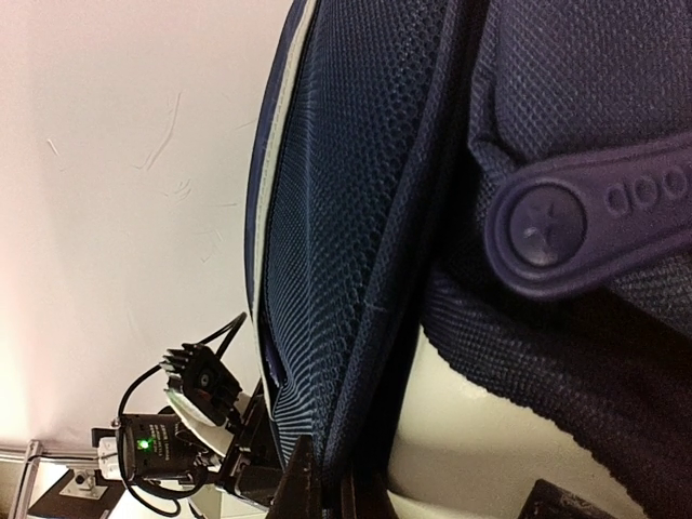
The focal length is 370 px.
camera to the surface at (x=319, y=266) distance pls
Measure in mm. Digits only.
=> 73
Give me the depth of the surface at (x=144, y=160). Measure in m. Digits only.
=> 0.460
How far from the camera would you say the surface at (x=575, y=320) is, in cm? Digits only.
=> 4.8
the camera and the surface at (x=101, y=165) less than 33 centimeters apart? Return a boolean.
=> False
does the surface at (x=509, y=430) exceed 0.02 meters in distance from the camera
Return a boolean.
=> True
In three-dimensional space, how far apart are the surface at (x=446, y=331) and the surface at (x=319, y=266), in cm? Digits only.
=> 2.7
